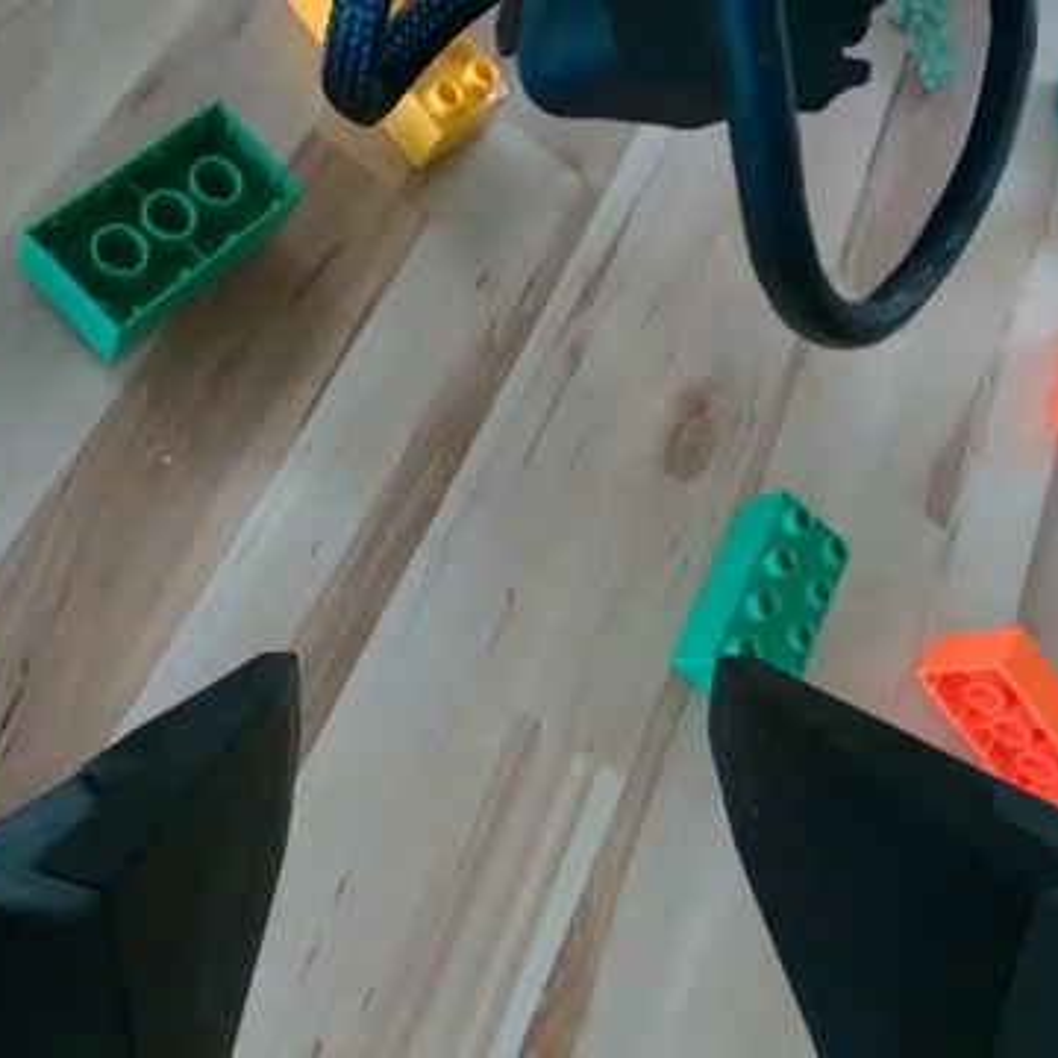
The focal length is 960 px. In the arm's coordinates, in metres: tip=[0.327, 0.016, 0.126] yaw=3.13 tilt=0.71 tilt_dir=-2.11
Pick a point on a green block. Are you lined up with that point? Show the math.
Green block: pixel (139, 245)
Spot straight below the gripper: (251, 746)
Offset right in the image ≈ -0.038 m
Offset up in the image ≈ 0.116 m
Image right, in the arm's axes = (cos(yaw), sin(yaw)) = (cos(3.13), sin(3.13)) = (-1.000, 0.012)
Image up, in the arm's axes = (-sin(yaw), cos(yaw)) = (-0.012, -1.000)
Move = offset right × image right + offset up × image up = -0.038 × (-1.000, 0.012) + 0.116 × (-0.012, -1.000) = (0.037, -0.116) m
Goal = tip + move = (0.327, 0.016) + (0.037, -0.116) = (0.364, -0.100) m
Distance to move = √(0.037² + (-0.116)²) = 0.122 m
Lined up (within 0.02 m)? 0.122 ≥ 0.02, so no
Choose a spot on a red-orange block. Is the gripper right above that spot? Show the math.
Red-orange block: pixel (1000, 692)
Spot straight below the gripper: (251, 746)
Offset right in the image ≈ 0.243 m
Offset up in the image ≈ 0.020 m
Image right, in the arm's axes = (cos(yaw), sin(yaw)) = (cos(3.13), sin(3.13)) = (-1.000, 0.012)
Image up, in the arm's axes = (-sin(yaw), cos(yaw)) = (-0.012, -1.000)
Move = offset right × image right + offset up × image up = 0.243 × (-1.000, 0.012) + 0.020 × (-0.012, -1.000) = (-0.243, -0.017) m
Goal = tip + move = (0.327, 0.016) + (-0.243, -0.017) = (0.084, -0.001) m
Distance to move = √((-0.243)² + (-0.017)²) = 0.244 m
Lined up (within 0.02 m)? 0.244 ≥ 0.02, so no
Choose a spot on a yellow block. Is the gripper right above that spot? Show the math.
Yellow block: pixel (459, 92)
Spot straight below the gripper: (251, 746)
Offset right in the image ≈ 0.045 m
Offset up in the image ≈ 0.185 m
Image right, in the arm's axes = (cos(yaw), sin(yaw)) = (cos(3.13), sin(3.13)) = (-1.000, 0.012)
Image up, in the arm's axes = (-sin(yaw), cos(yaw)) = (-0.012, -1.000)
Move = offset right × image right + offset up × image up = 0.045 × (-1.000, 0.012) + 0.185 × (-0.012, -1.000) = (-0.047, -0.184) m
Goal = tip + move = (0.327, 0.016) + (-0.047, -0.184) = (0.280, -0.168) m
Distance to move = √((-0.047)² + (-0.184)²) = 0.190 m
Lined up (within 0.02 m)? 0.190 ≥ 0.02, so no
